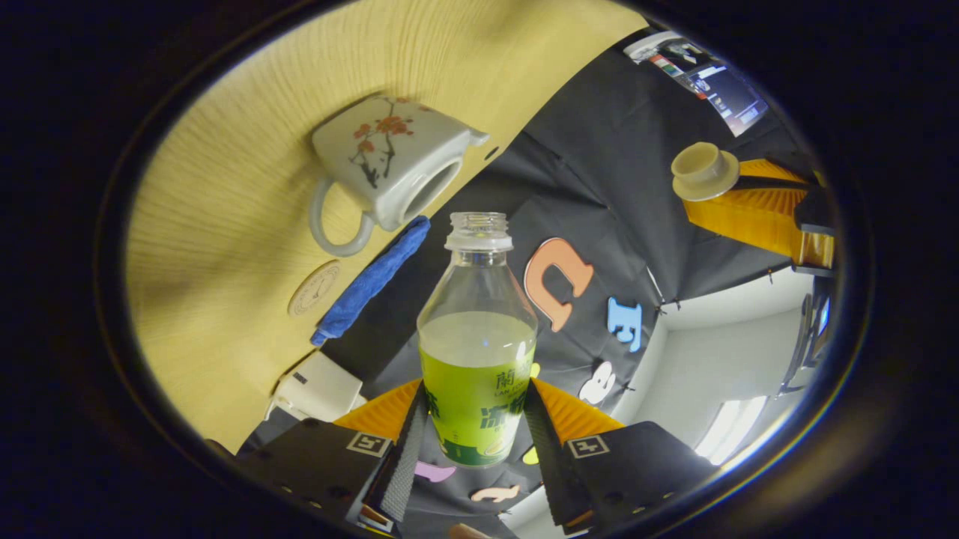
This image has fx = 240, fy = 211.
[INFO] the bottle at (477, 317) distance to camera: 10 cm
